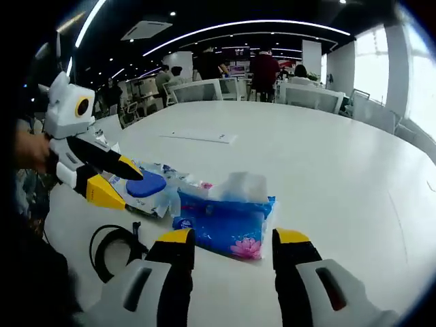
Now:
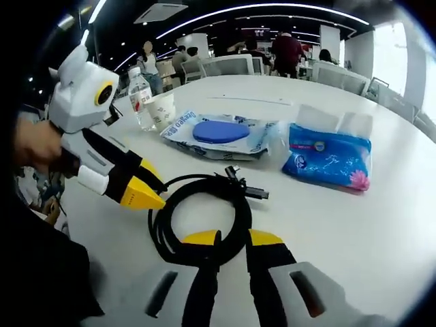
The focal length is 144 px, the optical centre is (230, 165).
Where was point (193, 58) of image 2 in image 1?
[175, 79]
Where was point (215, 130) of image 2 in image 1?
[141, 182]
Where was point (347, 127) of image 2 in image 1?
[235, 192]
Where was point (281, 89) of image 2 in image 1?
[234, 120]
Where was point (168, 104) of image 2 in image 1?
hidden
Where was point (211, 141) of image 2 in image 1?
[134, 195]
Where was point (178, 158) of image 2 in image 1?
hidden
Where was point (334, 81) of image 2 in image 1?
[303, 100]
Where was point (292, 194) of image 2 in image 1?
hidden
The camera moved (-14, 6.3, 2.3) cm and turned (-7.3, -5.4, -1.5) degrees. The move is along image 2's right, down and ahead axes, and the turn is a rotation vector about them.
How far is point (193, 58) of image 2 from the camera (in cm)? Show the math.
Same point in image 1: (175, 79)
Lens distortion: too large to triangulate
Depth by eye ≈ 251.8 cm
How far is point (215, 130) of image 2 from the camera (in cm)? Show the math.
Same point in image 1: (141, 182)
Lens distortion: too large to triangulate
Depth by eye ≈ 26.3 cm
